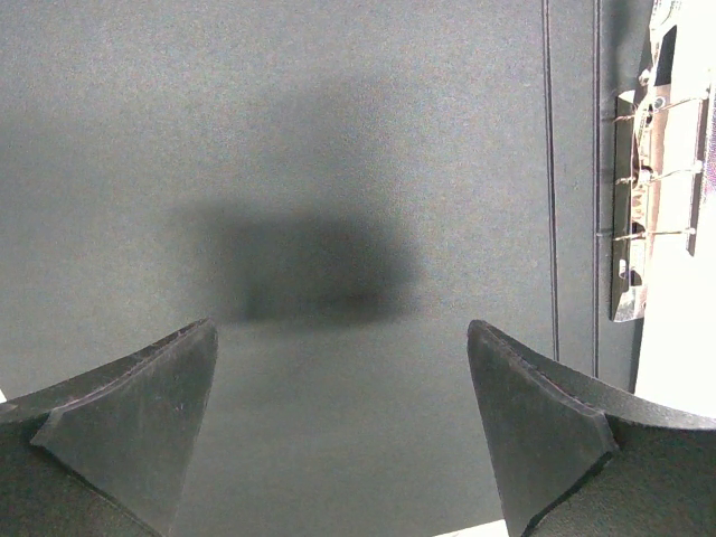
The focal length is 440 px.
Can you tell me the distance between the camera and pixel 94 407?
0.264 ft

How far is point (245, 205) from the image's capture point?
0.16m

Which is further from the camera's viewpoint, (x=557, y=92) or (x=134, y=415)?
(x=557, y=92)

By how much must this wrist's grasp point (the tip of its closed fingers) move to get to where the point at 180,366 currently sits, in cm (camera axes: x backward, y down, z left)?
(3.1, 0.6, 4.2)

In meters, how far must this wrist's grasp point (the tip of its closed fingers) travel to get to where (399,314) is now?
0.04

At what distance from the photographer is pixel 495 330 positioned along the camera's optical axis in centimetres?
13.1

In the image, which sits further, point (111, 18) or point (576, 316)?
point (576, 316)

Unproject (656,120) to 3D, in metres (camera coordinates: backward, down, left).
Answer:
(-0.170, -0.060, -0.116)

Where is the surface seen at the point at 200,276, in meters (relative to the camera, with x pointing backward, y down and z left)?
(-0.172, 0.001, 0.063)

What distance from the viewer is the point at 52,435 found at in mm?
69

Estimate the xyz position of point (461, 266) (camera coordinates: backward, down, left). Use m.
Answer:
(-0.183, -0.003, -0.041)

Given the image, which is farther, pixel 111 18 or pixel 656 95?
pixel 656 95

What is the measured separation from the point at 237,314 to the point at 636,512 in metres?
0.15

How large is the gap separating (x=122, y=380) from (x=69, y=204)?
98 mm

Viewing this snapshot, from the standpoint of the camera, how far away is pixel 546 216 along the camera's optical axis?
0.590 ft

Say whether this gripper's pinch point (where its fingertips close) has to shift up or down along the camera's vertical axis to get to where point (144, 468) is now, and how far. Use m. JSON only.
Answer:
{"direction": "down", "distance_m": 0.025}

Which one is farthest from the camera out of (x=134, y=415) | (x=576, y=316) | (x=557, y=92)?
(x=576, y=316)

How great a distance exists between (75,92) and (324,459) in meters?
0.18

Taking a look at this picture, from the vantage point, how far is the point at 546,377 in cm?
9.3

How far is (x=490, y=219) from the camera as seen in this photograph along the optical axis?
0.18 m

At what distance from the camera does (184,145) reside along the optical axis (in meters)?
0.15

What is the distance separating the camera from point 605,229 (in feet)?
0.61

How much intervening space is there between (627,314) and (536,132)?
96 millimetres

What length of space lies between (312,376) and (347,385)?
1.6cm

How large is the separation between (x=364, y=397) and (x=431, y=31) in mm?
150

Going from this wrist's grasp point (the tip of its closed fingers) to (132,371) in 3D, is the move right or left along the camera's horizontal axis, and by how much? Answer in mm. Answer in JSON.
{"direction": "left", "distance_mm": 44}

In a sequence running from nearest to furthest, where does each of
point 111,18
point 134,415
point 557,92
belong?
point 134,415 → point 111,18 → point 557,92
